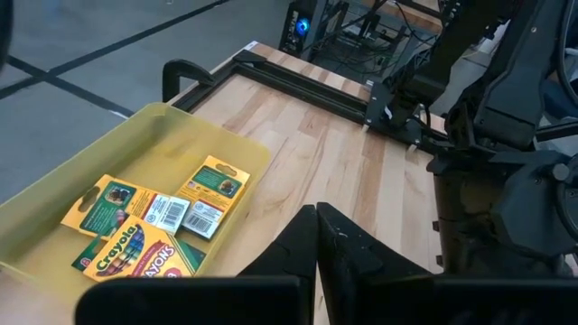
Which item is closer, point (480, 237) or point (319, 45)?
point (480, 237)

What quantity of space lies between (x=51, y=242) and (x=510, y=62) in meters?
0.508

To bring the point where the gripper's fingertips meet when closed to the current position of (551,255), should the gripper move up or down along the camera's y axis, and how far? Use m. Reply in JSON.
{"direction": "down", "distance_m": 0.050}

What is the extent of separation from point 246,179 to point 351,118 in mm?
311

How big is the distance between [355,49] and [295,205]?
8.679 ft

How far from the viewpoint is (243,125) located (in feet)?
1.739

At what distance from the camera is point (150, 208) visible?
0.344 m

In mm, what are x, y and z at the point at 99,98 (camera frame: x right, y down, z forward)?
(-1118, -390, 1696)

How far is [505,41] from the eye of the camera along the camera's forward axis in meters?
0.298

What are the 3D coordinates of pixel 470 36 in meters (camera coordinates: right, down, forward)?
(0.272, -0.195, 0.439)

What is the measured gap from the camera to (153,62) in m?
2.097

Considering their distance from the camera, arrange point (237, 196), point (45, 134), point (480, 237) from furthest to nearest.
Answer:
point (45, 134), point (237, 196), point (480, 237)

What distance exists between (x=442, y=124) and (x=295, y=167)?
1.461ft

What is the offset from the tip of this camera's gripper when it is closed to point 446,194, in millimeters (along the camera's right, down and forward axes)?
(153, 11, 196)

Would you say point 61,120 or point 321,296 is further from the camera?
point 61,120

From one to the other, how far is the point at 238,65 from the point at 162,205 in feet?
1.324

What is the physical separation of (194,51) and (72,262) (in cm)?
236.8

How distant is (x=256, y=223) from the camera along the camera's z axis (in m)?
0.394

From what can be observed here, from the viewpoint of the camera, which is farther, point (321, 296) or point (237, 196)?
point (237, 196)

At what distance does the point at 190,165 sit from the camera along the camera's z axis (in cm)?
43.1

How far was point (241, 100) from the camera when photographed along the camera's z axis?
1.917 ft

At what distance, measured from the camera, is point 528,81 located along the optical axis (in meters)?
0.291

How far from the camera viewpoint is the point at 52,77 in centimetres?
172.5

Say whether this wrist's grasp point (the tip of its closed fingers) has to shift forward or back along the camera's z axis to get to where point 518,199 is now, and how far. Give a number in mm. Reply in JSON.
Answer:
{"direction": "forward", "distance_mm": 112}

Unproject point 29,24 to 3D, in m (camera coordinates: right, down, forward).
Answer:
(-1.840, -0.990, 2.041)

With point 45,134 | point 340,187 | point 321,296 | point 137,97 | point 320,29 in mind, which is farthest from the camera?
point 320,29

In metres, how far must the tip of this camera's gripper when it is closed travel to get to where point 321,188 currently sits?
0.366
